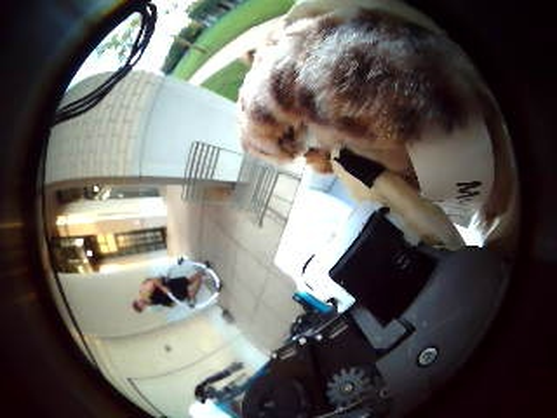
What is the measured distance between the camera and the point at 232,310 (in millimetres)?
2158

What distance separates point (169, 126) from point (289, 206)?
4.169ft

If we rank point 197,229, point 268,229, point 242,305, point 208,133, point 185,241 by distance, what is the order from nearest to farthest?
1. point 208,133
2. point 268,229
3. point 242,305
4. point 197,229
5. point 185,241

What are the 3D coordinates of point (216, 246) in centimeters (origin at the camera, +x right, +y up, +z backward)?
(-107.9, -73.7, -220.5)

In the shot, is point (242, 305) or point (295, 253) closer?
point (295, 253)

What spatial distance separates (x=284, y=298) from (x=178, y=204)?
399.0 cm

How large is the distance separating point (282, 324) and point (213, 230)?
1913 millimetres

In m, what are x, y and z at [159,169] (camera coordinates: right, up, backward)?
(-0.907, 0.277, -0.784)

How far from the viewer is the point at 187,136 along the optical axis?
0.866 m

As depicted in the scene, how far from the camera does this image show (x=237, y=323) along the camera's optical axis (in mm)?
2119

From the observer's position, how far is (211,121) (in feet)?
3.175

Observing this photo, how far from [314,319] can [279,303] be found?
1218mm

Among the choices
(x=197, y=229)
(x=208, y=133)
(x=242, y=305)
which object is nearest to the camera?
(x=208, y=133)

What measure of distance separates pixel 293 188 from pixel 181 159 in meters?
1.041

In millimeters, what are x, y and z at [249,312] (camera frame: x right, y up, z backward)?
(-456, -1822, -1835)

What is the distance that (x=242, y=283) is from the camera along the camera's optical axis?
6.051 feet

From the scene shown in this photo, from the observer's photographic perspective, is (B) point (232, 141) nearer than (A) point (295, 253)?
No

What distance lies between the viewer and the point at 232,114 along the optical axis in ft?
3.559

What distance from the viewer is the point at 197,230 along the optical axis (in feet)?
8.838

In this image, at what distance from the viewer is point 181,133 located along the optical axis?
822 mm

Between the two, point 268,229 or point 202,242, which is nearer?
point 268,229

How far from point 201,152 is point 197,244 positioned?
8.695 ft

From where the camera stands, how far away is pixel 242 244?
177.4 cm
